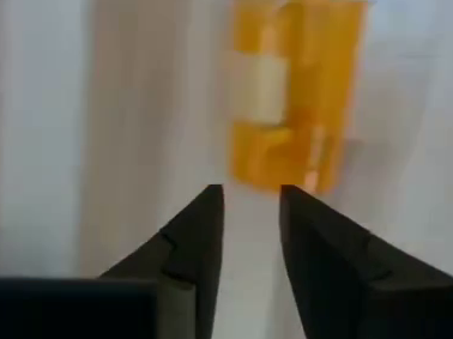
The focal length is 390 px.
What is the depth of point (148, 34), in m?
0.15
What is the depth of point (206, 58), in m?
0.15
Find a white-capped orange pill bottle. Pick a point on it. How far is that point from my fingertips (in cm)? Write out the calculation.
Where the fingertips would meet: pixel (252, 199), depth ≈ 10.9 cm
White-capped orange pill bottle: pixel (293, 96), depth ≈ 13.2 cm
Forward = object depth − fingertip depth = 13.2 − 10.9 = 2.3 cm
Right of the fingertips ≈ 1.6 cm
Down from the fingertips ≈ -3.1 cm
Straight-line distance = √(forward² + right² + down²) = √(2.3² + 1.6² + (-3.1)²) = 4.2 cm
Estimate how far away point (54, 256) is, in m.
0.18
